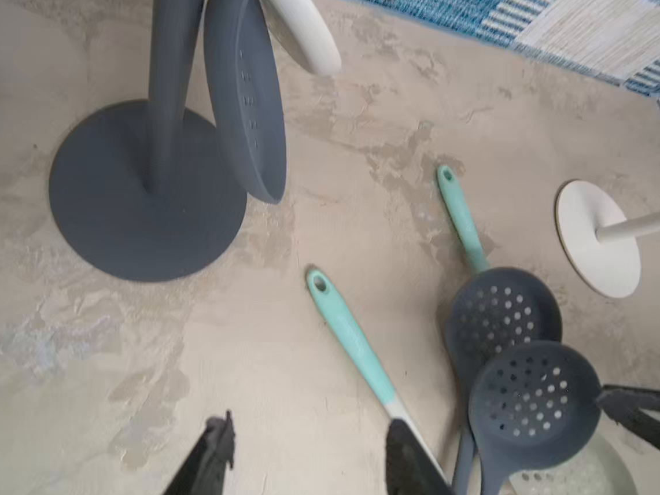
Camera distance of the surface at x=426, y=173? Reply in plain English. Close to 41.4 centimeters.
Camera distance of the surface at x=342, y=318? Reply in plain English. Close to 31.3 centimeters.
Camera distance of the surface at x=467, y=294? Reply in plain English. Close to 34.7 centimeters.
Camera distance of the surface at x=463, y=33? Reply in plain English. Close to 54.8 centimeters.
Camera distance of the surface at x=445, y=434? Reply in plain English. Close to 34.0 centimeters.
Camera distance of the surface at x=158, y=199? Reply in plain English. Close to 28.3 centimeters.
